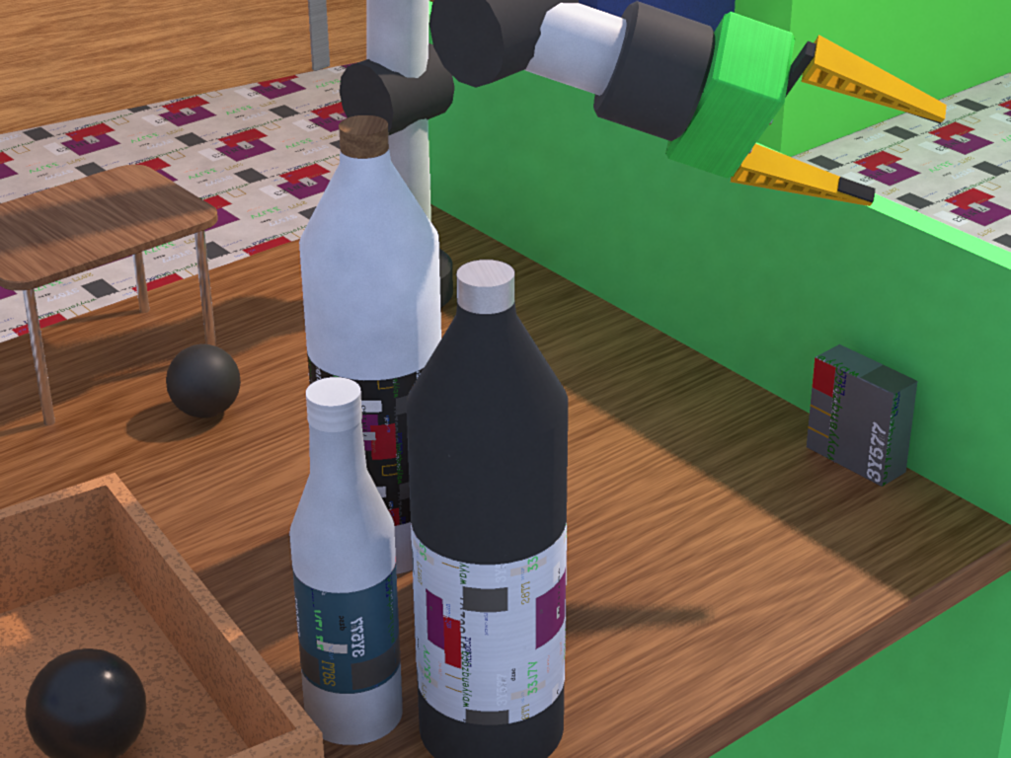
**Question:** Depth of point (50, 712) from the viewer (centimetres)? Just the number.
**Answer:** 103.9

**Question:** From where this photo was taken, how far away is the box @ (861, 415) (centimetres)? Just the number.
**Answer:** 131.5

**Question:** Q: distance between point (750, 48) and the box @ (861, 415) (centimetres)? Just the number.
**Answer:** 32.9

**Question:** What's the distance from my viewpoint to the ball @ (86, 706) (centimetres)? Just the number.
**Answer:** 103.8

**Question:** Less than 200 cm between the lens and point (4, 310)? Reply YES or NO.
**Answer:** NO

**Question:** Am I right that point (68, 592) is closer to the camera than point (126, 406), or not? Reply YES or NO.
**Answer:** YES

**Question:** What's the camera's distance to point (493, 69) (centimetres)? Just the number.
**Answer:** 109.3

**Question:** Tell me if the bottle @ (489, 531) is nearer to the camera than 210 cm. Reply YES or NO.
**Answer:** YES

